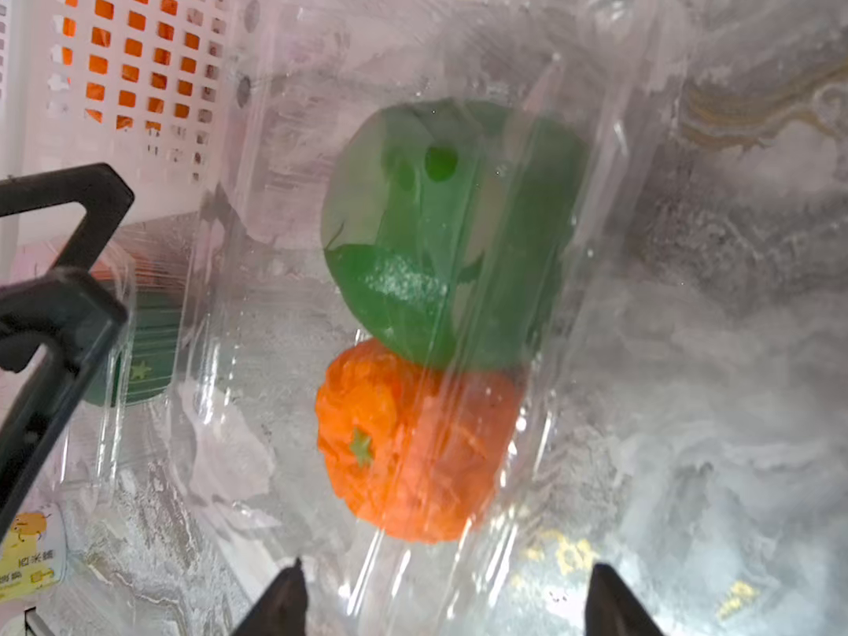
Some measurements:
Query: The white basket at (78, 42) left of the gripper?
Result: Yes
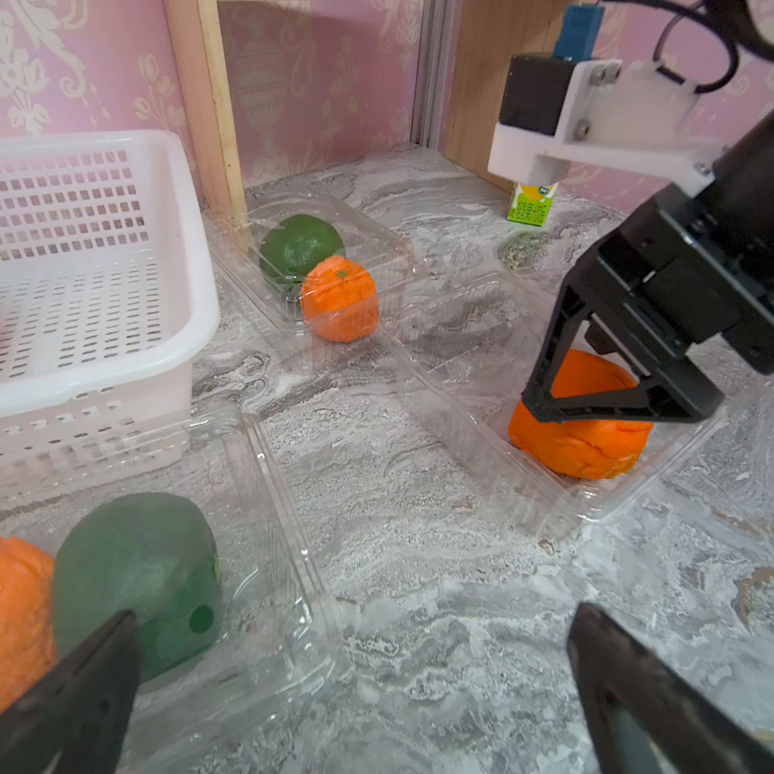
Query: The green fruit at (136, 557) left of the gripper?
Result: Yes
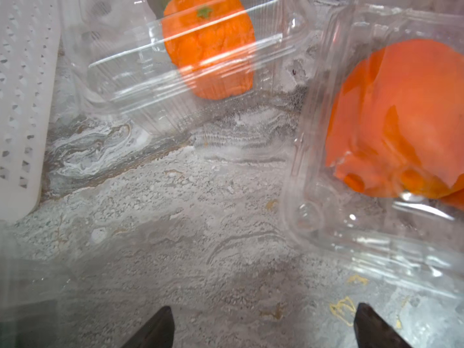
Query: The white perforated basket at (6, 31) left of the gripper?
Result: Yes
